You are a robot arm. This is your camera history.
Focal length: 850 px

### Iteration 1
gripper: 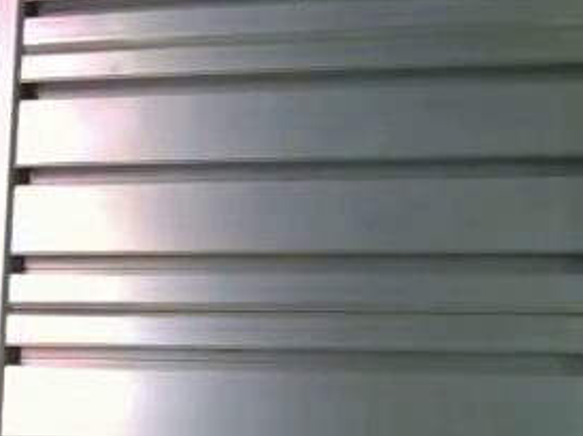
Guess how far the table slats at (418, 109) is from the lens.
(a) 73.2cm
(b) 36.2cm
b
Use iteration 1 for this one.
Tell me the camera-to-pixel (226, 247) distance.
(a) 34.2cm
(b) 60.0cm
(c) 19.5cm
a

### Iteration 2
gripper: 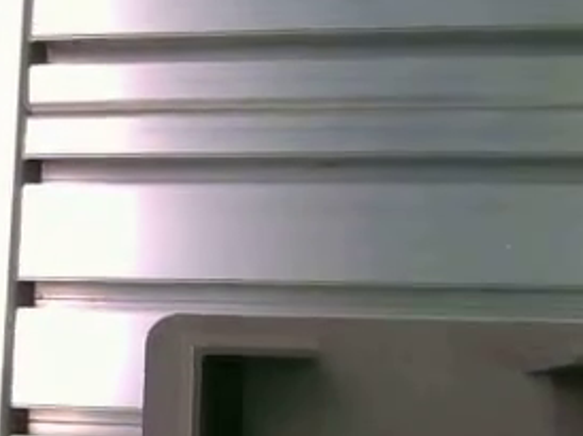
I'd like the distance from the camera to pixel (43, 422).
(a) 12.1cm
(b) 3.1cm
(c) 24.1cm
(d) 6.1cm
c
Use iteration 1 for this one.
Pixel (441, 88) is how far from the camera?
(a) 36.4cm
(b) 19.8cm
a

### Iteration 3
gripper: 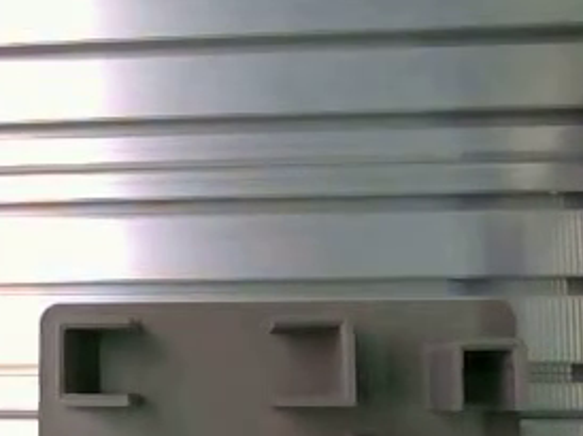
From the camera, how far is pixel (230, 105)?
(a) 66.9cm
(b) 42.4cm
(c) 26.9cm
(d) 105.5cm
b
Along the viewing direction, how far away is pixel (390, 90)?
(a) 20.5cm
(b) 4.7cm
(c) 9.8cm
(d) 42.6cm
d

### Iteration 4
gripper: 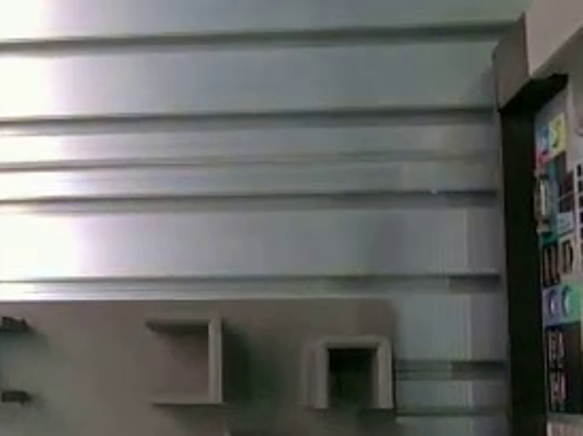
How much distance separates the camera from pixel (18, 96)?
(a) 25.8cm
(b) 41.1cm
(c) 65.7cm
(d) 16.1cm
b
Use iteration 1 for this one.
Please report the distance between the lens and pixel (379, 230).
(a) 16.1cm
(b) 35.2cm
b
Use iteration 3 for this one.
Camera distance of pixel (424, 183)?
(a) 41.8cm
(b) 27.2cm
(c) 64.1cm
a
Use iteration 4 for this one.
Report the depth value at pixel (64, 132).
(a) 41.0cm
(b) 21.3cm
a
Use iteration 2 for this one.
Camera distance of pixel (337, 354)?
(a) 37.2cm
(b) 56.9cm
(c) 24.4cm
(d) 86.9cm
c
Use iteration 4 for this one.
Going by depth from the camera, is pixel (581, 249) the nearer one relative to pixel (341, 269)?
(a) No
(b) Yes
b
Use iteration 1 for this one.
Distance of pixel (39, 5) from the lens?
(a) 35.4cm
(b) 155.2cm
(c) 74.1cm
a
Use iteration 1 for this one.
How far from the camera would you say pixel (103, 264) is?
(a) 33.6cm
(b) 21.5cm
a
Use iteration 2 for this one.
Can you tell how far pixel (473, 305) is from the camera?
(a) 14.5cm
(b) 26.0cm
b
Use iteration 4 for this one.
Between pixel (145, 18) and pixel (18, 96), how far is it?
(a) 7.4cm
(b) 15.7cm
a
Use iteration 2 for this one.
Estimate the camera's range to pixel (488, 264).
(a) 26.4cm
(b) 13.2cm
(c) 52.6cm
a
